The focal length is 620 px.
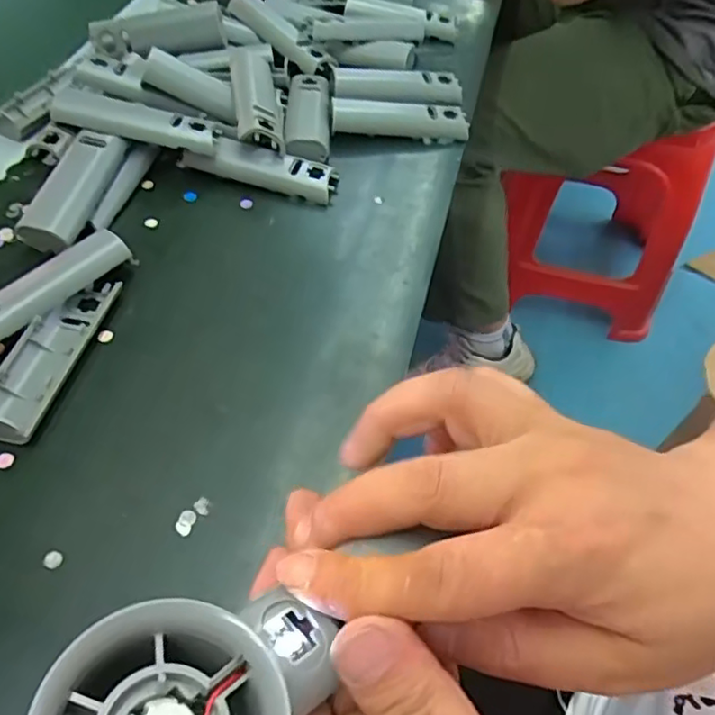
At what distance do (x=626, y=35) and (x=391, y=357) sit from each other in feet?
2.535

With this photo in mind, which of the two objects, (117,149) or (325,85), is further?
(325,85)

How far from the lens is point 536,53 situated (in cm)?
89.4

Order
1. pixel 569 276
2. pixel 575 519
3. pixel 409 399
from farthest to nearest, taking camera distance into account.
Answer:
pixel 569 276
pixel 409 399
pixel 575 519

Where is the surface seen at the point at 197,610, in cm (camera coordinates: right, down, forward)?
(-4.1, 6.5, 15.9)

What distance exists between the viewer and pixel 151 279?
0.375m

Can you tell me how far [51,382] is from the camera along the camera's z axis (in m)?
0.314

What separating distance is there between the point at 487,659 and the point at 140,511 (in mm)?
172

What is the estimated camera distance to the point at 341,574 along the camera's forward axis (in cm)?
17.2

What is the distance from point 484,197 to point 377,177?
0.577 metres

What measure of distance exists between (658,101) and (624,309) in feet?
1.730

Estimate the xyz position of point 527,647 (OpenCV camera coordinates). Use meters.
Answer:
(0.049, 0.084, 0.182)

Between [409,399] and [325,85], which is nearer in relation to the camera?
[409,399]

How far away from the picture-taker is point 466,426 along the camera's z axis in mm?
203

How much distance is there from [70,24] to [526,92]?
3.421 ft

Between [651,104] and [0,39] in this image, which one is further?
[0,39]

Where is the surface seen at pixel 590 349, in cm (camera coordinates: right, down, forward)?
(53.3, -1.8, 142.8)

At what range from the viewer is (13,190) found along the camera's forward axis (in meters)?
0.421

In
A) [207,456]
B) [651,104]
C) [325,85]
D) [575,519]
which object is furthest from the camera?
[651,104]

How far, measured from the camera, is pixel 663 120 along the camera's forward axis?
93.9cm

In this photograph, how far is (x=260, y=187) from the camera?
1.401 feet

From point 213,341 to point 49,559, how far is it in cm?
13.2

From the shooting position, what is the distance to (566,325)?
1.450 metres
